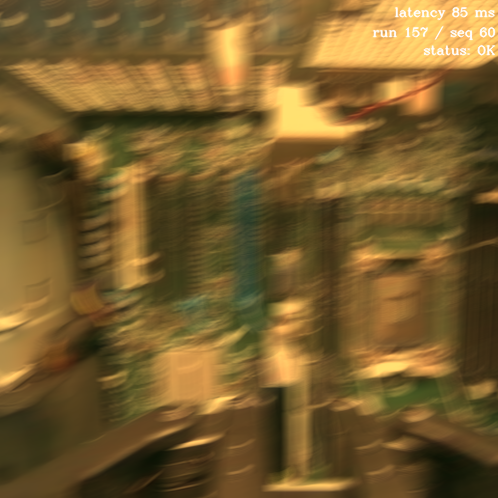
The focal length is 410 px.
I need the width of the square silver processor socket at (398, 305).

around 7.8 cm

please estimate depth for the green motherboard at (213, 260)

around 30.1 cm

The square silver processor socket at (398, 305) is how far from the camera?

around 30.8 cm

